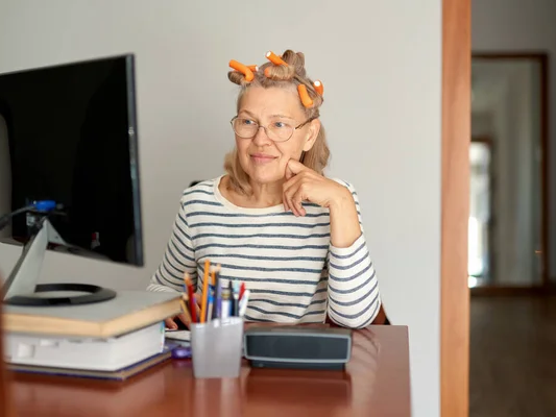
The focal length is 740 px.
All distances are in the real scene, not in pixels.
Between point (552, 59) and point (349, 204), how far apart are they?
5.48 meters

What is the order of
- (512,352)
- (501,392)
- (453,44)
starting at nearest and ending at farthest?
(453,44), (501,392), (512,352)

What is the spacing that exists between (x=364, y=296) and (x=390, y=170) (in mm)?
979

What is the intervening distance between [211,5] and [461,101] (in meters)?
0.85

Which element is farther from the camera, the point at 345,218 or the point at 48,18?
the point at 48,18

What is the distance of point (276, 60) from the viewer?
154 cm

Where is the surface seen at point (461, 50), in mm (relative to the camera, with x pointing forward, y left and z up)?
(2276, -561, 483)

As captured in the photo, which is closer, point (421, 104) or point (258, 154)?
point (258, 154)

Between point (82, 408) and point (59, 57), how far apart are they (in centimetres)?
181

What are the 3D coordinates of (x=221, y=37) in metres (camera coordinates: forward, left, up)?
(2.39, 0.18, 0.55)

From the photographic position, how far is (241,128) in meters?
1.58

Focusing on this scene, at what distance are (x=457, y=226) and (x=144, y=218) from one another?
1.02 metres

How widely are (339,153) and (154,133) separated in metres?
0.62

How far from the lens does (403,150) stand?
2326 millimetres

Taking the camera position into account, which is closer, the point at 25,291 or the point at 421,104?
the point at 25,291

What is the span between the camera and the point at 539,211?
6.47 meters

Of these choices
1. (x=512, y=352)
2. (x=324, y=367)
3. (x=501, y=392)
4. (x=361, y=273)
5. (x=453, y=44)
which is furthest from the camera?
(x=512, y=352)

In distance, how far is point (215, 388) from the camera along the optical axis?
1.03 metres

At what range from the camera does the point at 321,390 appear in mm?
1025

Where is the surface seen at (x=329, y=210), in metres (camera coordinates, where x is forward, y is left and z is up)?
(1.54, -0.11, 0.00)

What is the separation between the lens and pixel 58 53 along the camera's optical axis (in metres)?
2.51

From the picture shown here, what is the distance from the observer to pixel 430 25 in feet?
7.53

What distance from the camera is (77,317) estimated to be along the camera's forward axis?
1026 mm
